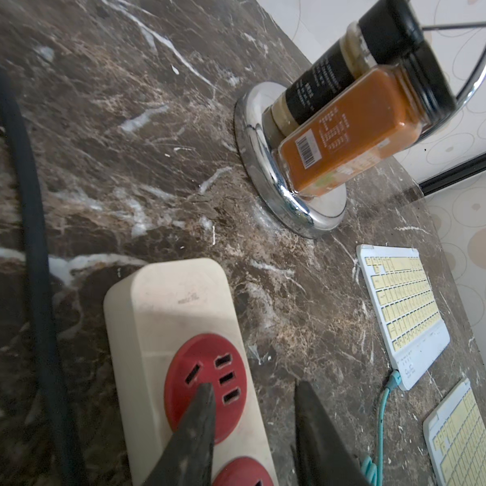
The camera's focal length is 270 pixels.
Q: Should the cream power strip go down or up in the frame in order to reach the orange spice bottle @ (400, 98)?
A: up
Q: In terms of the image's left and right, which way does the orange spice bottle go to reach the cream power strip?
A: left
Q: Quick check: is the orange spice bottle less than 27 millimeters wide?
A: No
